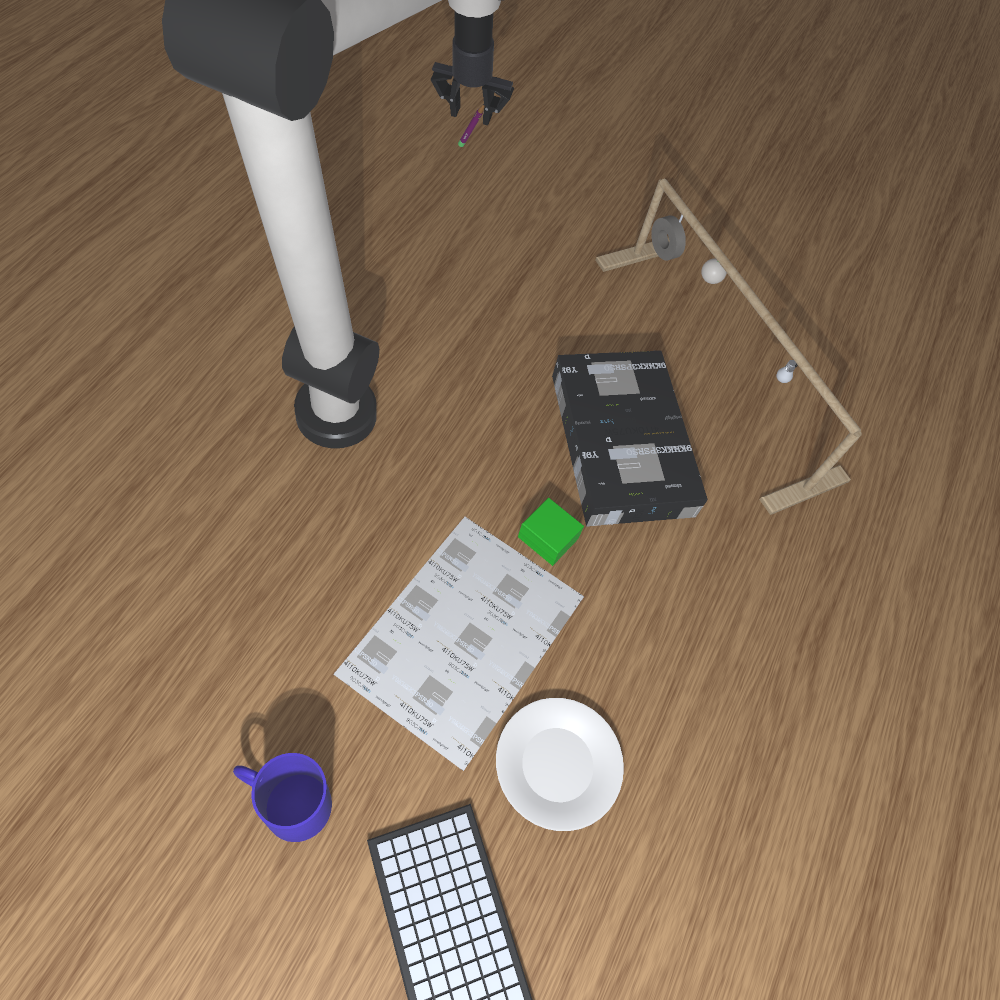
### what's the real distance the plate at (559, 764) to the mug at (289, 796)
13.2 inches

### Is the block at (550, 531) or the mug at (289, 796) the nearer one?
The mug

### So how far is pixel (189, 555) from the block at (550, 531)?
19.7 inches

### In the actual world, pixel (303, 810) is how far from pixel (605, 438)?
26.1 inches

### Distance of the plate at (559, 764) from the lens?
41.4 inches

### Find the distance between pixel (303, 810) and the camera.
38.9 inches

### Please tell me whether pixel (605, 438) or pixel (422, 102) is farther from the camera.
Pixel (422, 102)

### How far off is pixel (642, 357) from whoever took this picture?
52.4 inches

